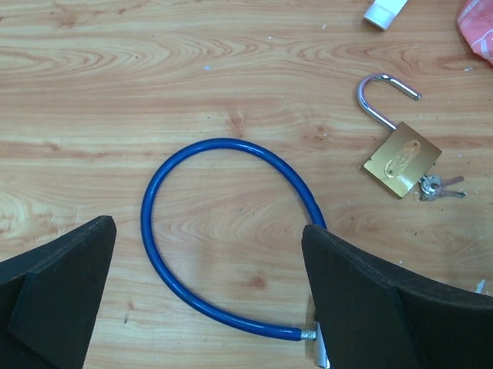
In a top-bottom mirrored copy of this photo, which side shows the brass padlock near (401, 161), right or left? right
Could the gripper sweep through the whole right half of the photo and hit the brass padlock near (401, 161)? yes
